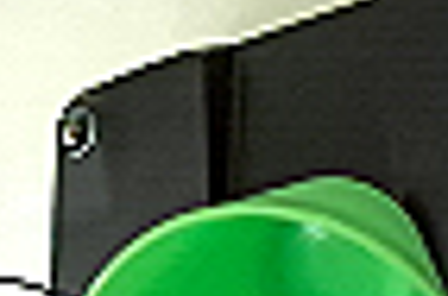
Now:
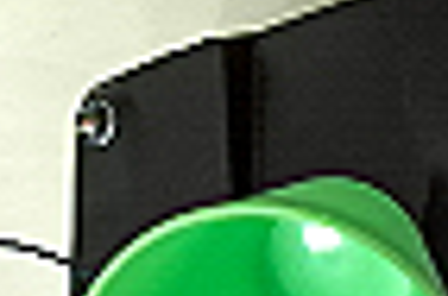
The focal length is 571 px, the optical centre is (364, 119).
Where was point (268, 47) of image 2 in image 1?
[246, 59]
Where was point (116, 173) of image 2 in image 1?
[95, 186]
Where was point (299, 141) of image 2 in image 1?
[279, 152]
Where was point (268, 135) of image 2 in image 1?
[248, 145]
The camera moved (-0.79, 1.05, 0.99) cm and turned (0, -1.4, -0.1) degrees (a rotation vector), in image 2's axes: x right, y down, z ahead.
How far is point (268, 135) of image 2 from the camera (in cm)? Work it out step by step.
In image 1: (248, 145)
Lens distortion: small
Corrected for the turn = (248, 145) rotated by (0, 1.4, 0.1) degrees = (262, 145)
Shift in y = 145 - 135 = 10 px
Pixels from centre = 145 - 119 = 26 px
Depth = (focal length · move down - pixels from centre · move ahead) / shift = (571 · 1.05 - 26 · 0.99) / 10 = (599.55 - 25.74) / 10 = 573.81 / 10 = 57.4 cm
